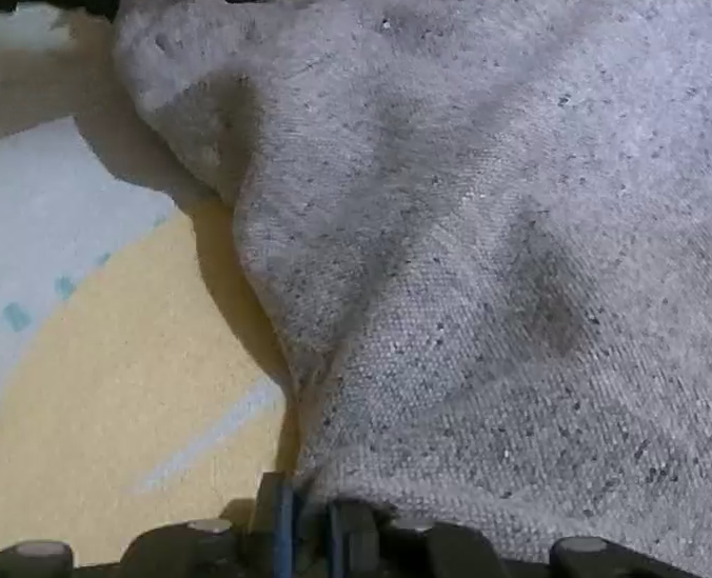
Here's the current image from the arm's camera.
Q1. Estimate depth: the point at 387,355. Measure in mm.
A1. 147 mm.

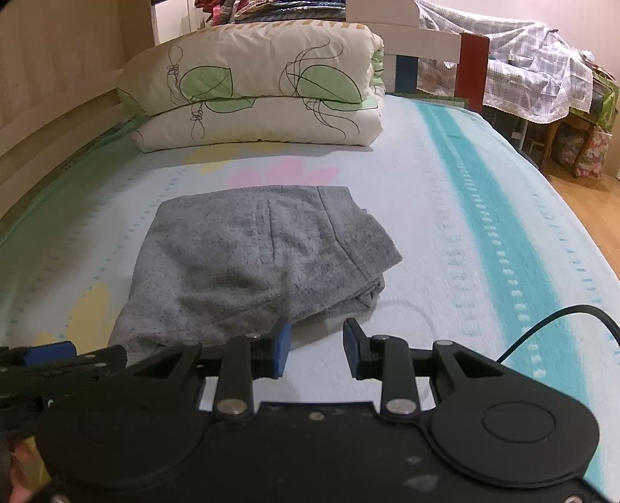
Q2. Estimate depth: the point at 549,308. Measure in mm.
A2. 284 mm.

